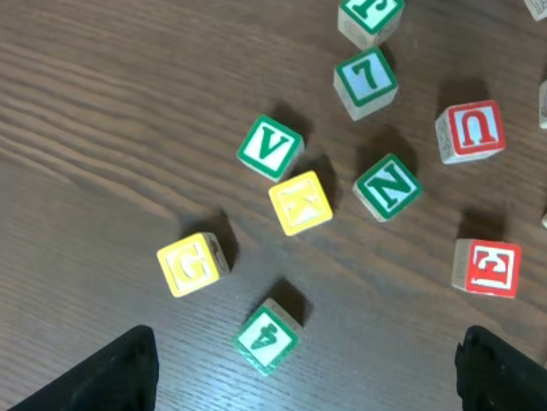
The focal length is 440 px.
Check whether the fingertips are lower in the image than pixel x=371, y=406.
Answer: no
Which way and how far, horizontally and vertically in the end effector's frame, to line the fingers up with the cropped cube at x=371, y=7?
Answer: 41 millimeters right, 59 millimeters up
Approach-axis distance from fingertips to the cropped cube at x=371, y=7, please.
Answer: 220 millimeters
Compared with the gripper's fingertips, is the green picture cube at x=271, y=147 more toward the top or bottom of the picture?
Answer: top
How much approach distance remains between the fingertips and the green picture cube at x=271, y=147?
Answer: 177 millimeters
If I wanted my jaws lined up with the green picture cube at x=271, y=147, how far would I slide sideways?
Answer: 19 millimeters left
